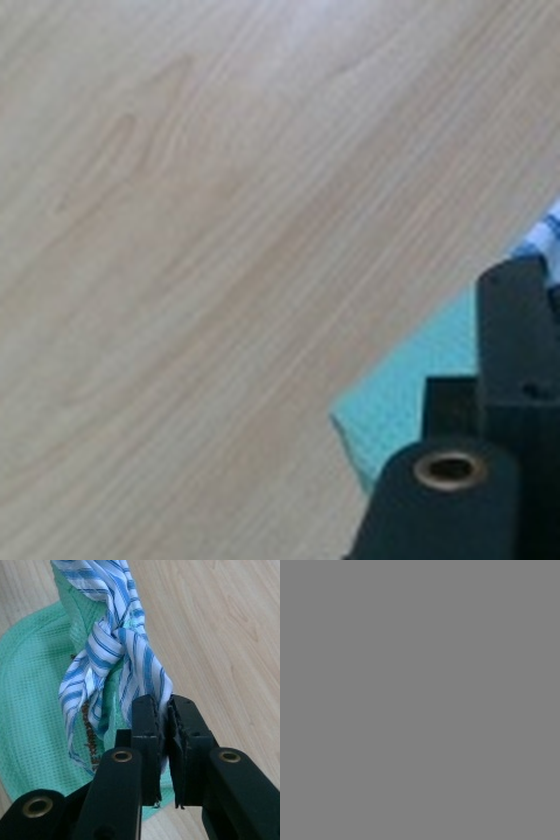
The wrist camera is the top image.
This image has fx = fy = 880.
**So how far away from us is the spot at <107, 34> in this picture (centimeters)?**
30.4

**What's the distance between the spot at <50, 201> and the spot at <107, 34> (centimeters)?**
6.3

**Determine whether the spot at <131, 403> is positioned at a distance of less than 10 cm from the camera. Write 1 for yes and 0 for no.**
0

